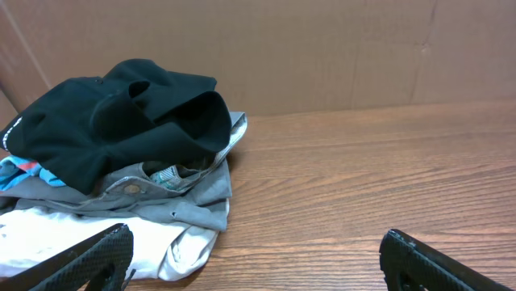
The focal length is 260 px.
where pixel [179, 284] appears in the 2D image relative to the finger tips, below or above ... below
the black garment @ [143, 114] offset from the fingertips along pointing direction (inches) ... 7.8
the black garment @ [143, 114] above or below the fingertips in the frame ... above
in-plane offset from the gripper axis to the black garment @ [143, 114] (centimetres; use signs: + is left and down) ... 12.4, 2.1
